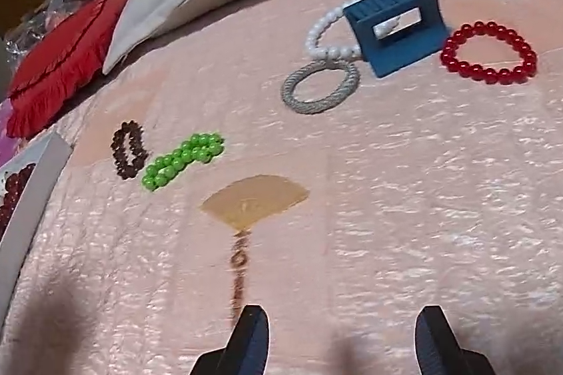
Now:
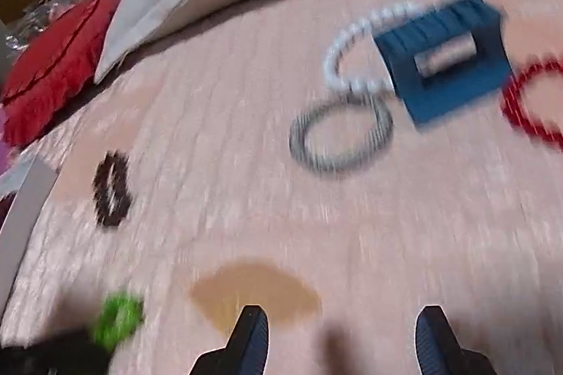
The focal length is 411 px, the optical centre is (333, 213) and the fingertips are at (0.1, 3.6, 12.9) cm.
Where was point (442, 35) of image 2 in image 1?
[391, 5]
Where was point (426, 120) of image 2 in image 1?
[384, 71]
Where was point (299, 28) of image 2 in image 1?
[285, 17]
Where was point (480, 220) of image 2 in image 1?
[425, 131]
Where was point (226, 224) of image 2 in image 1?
[232, 157]
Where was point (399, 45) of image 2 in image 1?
[360, 14]
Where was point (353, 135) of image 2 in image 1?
[330, 85]
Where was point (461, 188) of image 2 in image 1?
[411, 113]
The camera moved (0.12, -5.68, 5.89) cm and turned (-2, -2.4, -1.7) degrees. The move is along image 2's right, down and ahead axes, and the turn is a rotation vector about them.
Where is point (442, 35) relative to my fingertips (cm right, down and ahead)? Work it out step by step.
Match in image 1: (391, 5)
Lens distortion: too large to triangulate
Depth by eye ~ 17.1 cm
Right of the camera ~ 4.9 cm
Down from the camera ~ -8.2 cm
Offset = (right, down, depth) - fingertips = (4.9, -8.2, 17.1) - (0.1, 3.6, 12.9) = (4.8, -11.8, 4.2) cm
Is that point where the fingertips would close? no
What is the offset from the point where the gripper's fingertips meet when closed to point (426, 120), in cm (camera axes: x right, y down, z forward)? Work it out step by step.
Match in image 1: (384, 71)
Lens distortion: too large to triangulate
Depth by eye ~ 20.2 cm
Right of the camera ~ 4.7 cm
Down from the camera ~ -4.7 cm
Offset = (right, down, depth) - fingertips = (4.7, -4.7, 20.2) - (0.1, 3.6, 12.9) = (4.6, -8.3, 7.3) cm
Is that point where the fingertips would close? no
